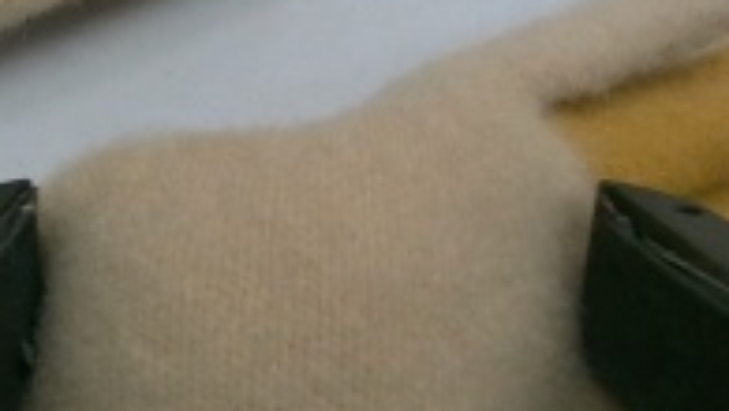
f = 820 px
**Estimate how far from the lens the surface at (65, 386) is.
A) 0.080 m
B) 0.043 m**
A)

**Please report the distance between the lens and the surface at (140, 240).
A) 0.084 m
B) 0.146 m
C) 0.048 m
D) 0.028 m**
A)

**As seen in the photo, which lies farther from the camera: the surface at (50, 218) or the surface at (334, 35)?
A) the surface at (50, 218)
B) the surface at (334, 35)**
B)

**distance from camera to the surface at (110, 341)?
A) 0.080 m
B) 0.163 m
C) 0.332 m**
A)

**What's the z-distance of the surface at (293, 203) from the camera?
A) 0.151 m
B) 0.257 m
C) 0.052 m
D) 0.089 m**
D)

